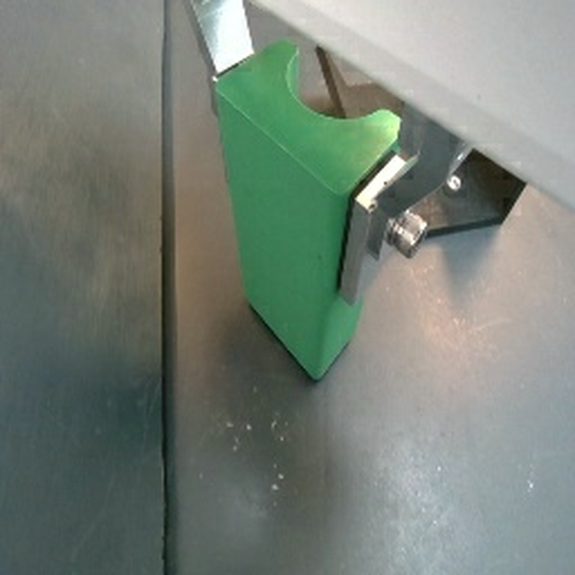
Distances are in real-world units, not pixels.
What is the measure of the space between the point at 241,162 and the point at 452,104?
8.7cm

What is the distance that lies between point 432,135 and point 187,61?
0.28 meters

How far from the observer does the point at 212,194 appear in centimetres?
24.3

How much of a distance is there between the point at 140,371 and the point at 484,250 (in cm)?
21.4

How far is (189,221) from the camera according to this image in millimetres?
233

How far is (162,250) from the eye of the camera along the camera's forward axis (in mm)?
223

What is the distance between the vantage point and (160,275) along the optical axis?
20.1cm

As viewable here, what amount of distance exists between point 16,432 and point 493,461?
0.679ft

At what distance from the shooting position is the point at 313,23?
0.08m

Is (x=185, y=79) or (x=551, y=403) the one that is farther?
(x=185, y=79)

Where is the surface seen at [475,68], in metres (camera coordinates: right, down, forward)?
(0.035, -0.029, 0.062)

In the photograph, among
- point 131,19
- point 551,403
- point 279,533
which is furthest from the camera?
point 131,19

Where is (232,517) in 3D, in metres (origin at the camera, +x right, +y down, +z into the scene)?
(-0.022, 0.080, 0.161)

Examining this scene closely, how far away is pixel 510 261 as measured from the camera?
22.3 cm

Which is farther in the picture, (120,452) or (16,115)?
(16,115)

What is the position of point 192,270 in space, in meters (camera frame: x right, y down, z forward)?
(-0.055, -0.008, 0.217)

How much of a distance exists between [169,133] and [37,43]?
0.291 ft

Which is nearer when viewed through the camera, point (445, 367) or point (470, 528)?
point (470, 528)

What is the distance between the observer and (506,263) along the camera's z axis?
0.727 feet

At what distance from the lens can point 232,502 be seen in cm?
16.3

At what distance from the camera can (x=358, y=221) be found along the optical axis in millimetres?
111

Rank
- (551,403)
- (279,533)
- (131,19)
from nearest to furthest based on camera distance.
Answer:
(279,533) → (551,403) → (131,19)

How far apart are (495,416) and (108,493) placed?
0.611 ft
